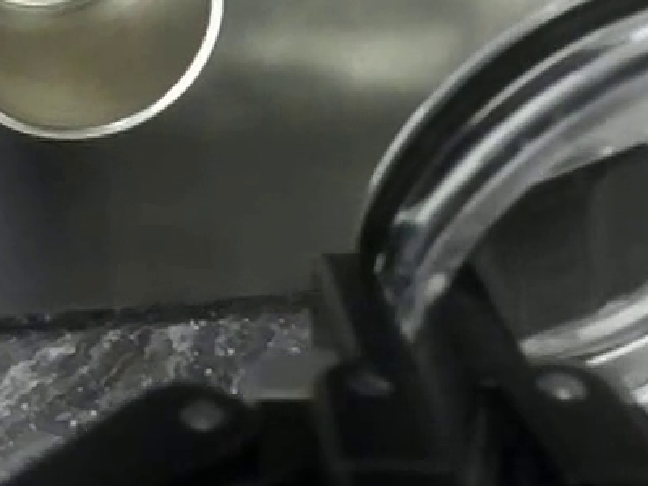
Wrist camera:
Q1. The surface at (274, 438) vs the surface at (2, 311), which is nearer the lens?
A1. the surface at (274, 438)

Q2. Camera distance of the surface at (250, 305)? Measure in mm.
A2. The depth is 425 mm.

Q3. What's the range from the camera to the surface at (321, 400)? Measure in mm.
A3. Depth: 127 mm.

